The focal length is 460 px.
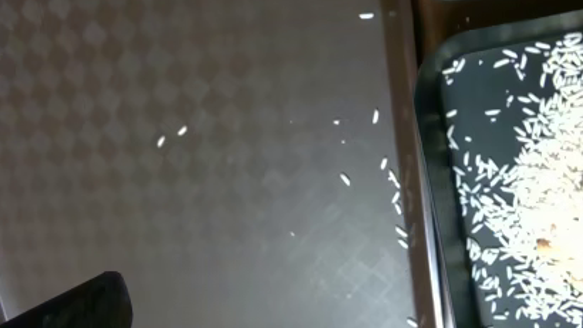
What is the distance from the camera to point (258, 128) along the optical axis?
0.786 feet

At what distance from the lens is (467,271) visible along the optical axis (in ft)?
0.729

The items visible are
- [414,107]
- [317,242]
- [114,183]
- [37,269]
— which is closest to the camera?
[414,107]

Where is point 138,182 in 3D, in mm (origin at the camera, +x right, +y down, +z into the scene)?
(-84, 10, 272)

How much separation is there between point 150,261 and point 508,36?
23.0 cm

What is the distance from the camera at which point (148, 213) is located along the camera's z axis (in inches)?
10.85

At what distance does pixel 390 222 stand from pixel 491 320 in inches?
2.82

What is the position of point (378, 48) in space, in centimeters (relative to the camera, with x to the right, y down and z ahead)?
(4.1, -5.4, 20.9)

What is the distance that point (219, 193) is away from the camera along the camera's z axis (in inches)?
10.11

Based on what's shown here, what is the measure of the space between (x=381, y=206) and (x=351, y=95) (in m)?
0.057

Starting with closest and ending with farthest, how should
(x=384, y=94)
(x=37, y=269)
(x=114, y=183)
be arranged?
1. (x=384, y=94)
2. (x=114, y=183)
3. (x=37, y=269)

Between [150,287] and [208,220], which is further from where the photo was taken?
[150,287]

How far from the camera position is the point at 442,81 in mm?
204

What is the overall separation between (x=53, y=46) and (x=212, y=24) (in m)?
0.097

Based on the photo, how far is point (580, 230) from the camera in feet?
0.646

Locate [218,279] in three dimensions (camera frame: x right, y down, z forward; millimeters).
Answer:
(-40, 65, 272)

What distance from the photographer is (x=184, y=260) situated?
0.905 feet

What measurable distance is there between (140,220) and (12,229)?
9.3 cm

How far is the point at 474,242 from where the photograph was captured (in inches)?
8.57

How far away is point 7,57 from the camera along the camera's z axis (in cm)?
28.0

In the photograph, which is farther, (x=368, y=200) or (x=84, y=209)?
(x=84, y=209)

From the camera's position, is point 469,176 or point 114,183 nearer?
point 469,176

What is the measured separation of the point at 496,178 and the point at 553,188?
0.025 m
